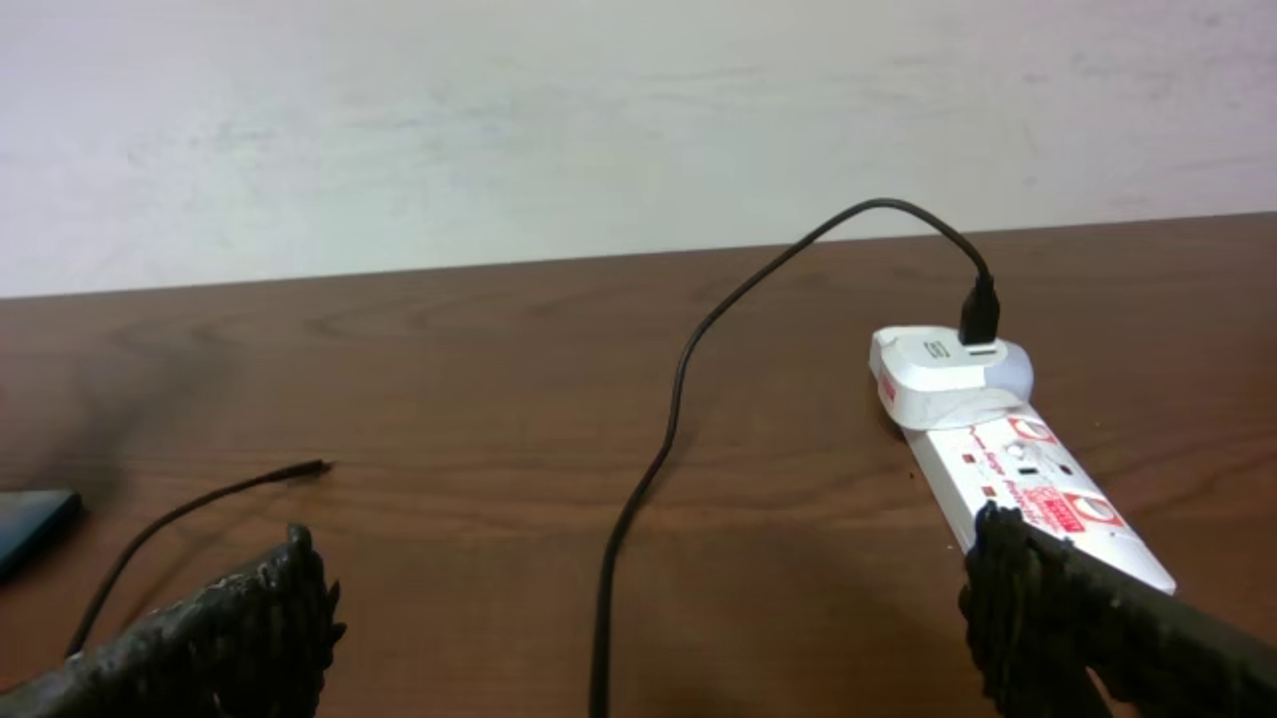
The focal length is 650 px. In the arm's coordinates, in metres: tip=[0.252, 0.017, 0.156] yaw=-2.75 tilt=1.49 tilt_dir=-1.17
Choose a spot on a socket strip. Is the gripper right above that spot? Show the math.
Socket strip: at (1028, 479)
Where the gripper would land: below the picture
Error right in the picture ≈ 0.165 m
Error up in the picture ≈ 0.162 m
Picture right, in the arm's axes = (cos(yaw), sin(yaw)) = (cos(-2.75), sin(-2.75)) = (-0.924, -0.382)
Picture up, in the arm's axes = (-sin(yaw), cos(yaw)) = (0.382, -0.924)
Move = error right * picture right + error up * picture up = 0.165 * (-0.924, -0.382) + 0.162 * (0.382, -0.924) = (-0.091, -0.213) m
Goal = tip + move = (0.252, 0.017) + (-0.091, -0.213) = (0.161, -0.196) m
Distance to move = sqrt((-0.091)^2 + (-0.213)^2) = 0.232 m
Lined up (within 0.02 m)? 0.232 >= 0.02, so no
